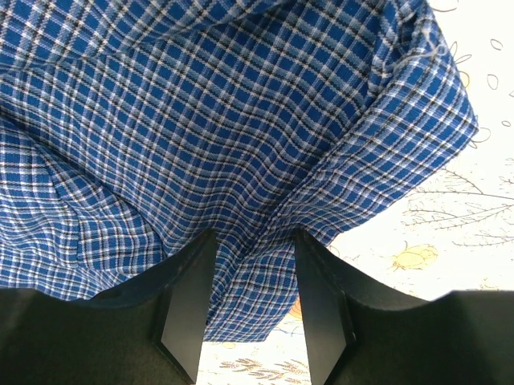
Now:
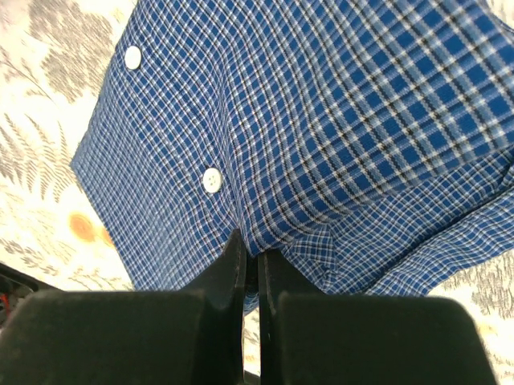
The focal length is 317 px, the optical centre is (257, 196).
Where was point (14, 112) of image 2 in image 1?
out of view
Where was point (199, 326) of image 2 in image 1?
on the gripper
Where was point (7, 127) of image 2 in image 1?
out of view
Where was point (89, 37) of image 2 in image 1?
out of view
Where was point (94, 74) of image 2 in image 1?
out of view
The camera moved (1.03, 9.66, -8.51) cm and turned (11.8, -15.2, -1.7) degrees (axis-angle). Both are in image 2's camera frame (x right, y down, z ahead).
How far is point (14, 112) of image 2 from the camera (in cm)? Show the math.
Same point in image 1: out of view, so can't triangulate
Depth ~ 31.9 cm
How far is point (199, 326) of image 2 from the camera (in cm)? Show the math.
Same point in image 1: it moves with the camera, so can't triangulate
Depth ~ 3.5 cm
